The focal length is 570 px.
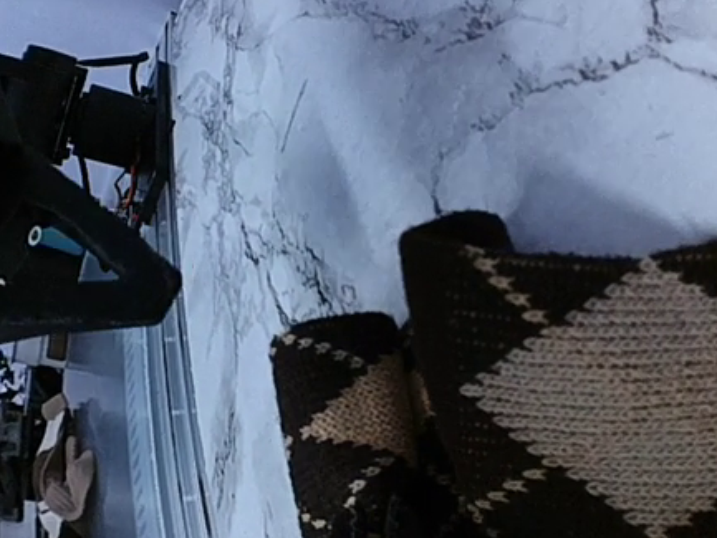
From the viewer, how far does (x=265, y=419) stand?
7.12 inches

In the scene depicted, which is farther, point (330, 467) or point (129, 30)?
point (129, 30)

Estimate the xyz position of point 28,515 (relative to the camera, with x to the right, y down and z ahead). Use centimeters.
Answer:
(-55.6, 42.2, 79.6)

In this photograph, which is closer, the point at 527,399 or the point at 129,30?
the point at 527,399

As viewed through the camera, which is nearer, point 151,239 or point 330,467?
point 330,467

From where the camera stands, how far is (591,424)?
0.232 feet

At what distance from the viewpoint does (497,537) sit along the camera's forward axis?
8.0 centimetres

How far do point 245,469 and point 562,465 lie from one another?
13.9 centimetres

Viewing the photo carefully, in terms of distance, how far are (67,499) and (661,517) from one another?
1.786ft

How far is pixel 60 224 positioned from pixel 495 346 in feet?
0.411

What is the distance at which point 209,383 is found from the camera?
0.753 feet

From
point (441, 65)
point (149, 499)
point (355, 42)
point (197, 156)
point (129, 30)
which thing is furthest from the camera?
point (129, 30)

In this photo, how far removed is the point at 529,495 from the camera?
7.6 centimetres

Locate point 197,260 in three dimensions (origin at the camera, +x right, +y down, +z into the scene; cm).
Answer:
(-7.9, -0.4, 27.5)

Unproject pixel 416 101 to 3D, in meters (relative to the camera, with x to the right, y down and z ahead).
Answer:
(0.015, -0.044, 0.144)

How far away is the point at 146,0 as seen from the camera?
0.587m

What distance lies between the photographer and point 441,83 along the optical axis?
136 millimetres

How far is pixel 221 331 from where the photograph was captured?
228 mm

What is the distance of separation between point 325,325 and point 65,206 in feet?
0.282

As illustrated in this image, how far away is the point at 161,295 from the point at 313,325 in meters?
0.043

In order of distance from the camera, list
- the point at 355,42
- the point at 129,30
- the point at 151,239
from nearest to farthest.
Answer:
1. the point at 355,42
2. the point at 151,239
3. the point at 129,30

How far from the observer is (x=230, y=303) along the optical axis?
226 mm

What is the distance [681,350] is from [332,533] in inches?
2.31
